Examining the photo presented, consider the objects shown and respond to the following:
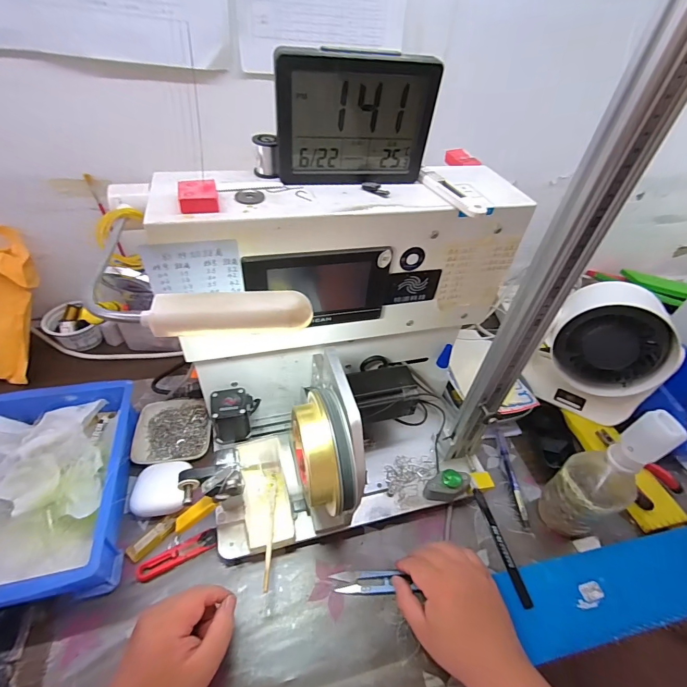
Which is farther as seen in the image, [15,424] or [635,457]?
[15,424]

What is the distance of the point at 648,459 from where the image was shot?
36.6 cm

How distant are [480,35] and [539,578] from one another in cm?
67.2

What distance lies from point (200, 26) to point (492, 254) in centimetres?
43.2

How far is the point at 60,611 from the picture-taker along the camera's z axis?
0.391 meters

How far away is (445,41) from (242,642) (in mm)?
764

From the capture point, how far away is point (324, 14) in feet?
1.537

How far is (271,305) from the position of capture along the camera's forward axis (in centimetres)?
20.3

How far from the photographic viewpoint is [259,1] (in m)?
0.447

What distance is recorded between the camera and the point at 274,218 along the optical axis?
303 millimetres

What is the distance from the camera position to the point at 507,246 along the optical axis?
1.279 feet

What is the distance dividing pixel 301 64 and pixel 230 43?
267mm

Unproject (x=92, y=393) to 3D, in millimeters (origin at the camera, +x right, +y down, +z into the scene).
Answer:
(-345, 68, 517)

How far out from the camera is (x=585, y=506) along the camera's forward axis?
1.381 feet

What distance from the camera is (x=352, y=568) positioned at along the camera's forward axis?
43.9 centimetres

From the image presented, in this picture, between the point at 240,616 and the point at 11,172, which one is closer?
the point at 240,616

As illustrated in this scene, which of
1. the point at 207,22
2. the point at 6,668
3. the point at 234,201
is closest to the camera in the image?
the point at 234,201

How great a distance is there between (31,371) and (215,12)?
57.3 centimetres

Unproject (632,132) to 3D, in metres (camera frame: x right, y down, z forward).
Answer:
(0.185, -0.135, 0.241)

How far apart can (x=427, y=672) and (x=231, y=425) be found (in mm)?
340

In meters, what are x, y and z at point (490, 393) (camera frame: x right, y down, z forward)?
(0.165, 0.056, 0.422)

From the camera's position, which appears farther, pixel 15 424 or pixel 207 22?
pixel 15 424

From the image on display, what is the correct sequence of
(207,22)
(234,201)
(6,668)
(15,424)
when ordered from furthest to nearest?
1. (15,424)
2. (207,22)
3. (6,668)
4. (234,201)
